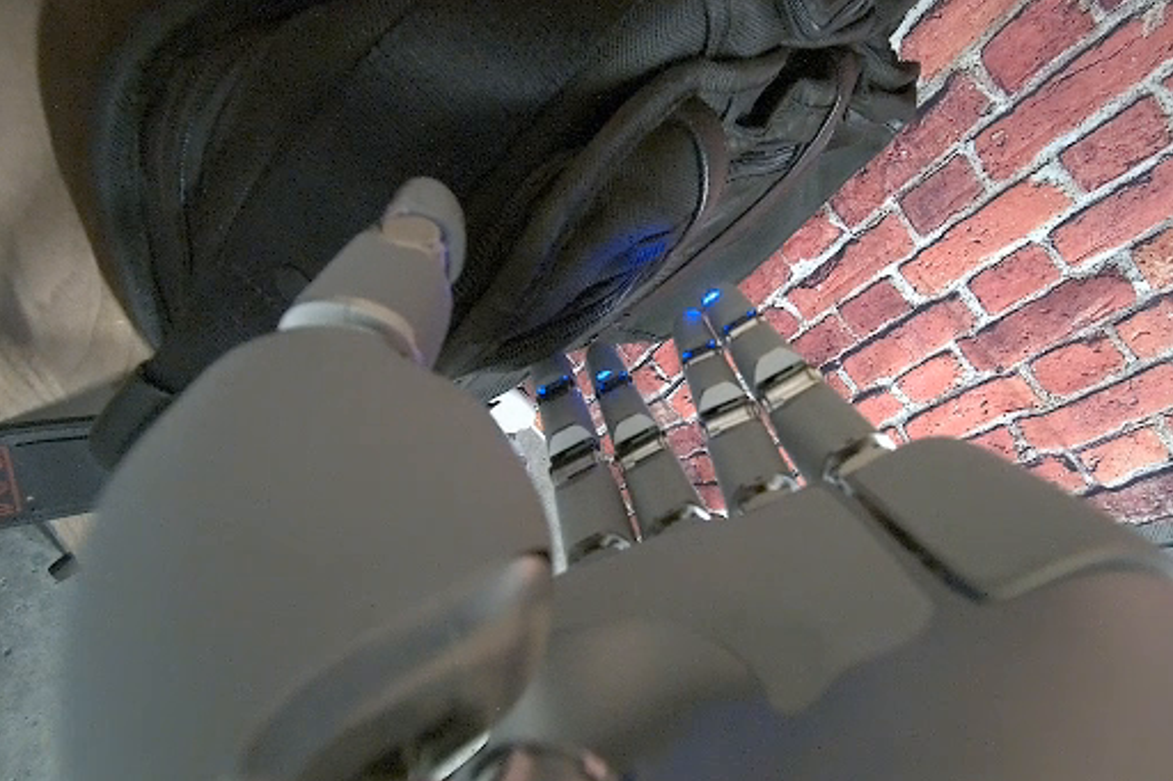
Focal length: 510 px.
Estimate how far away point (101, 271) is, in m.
0.19
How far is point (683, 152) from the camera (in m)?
0.17
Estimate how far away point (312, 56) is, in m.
0.13
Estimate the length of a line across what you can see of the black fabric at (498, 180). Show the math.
Actual size ~ 43.7 cm
Opposite edges: (67, 180), (844, 180)
Size in pixels = 844 - 67 = 777 px
